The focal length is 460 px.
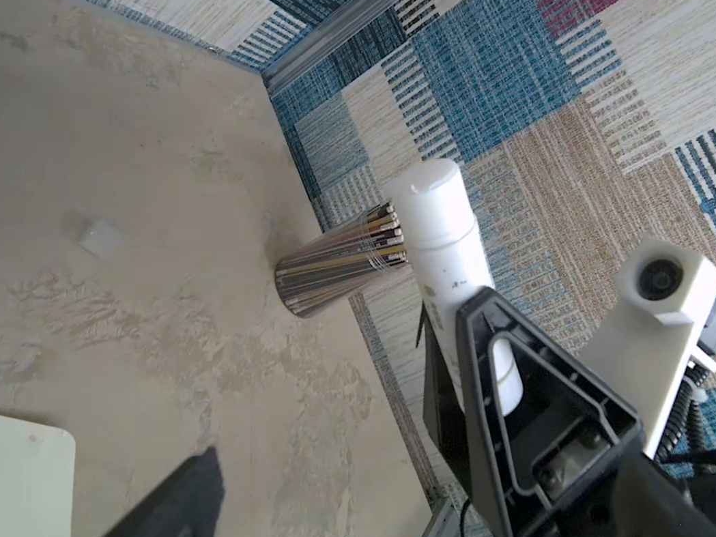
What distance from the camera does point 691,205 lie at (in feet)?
1.767

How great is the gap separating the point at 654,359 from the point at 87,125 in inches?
20.22

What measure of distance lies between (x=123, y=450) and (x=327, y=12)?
2.104 feet

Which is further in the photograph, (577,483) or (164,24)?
(164,24)

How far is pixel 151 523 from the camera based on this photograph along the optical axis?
0.084m

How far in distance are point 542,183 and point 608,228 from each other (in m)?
0.107

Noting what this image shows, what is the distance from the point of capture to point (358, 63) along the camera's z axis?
761 millimetres

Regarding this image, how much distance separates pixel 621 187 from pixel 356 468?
49.0 centimetres

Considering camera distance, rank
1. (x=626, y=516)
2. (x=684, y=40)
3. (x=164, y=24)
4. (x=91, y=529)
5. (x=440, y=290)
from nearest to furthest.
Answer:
(x=626, y=516) < (x=440, y=290) < (x=91, y=529) < (x=684, y=40) < (x=164, y=24)

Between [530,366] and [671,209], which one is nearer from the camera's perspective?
[530,366]

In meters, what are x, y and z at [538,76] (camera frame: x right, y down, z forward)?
(0.263, -0.261, 0.616)

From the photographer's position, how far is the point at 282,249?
65.1 centimetres

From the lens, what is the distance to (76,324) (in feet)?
1.327

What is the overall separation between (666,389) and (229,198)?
529 mm

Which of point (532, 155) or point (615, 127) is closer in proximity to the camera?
point (615, 127)

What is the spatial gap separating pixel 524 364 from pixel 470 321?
1.53 inches

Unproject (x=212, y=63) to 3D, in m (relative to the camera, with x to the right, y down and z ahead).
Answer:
(-0.207, -0.281, 0.676)

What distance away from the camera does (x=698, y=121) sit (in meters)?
0.523

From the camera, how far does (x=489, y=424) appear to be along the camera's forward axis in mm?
165

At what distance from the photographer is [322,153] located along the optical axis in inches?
32.07

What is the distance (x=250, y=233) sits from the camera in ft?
2.011

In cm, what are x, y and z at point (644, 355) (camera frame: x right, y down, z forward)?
(12.6, 3.5, 19.0)

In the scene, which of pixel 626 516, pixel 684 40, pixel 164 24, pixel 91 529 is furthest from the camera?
pixel 164 24
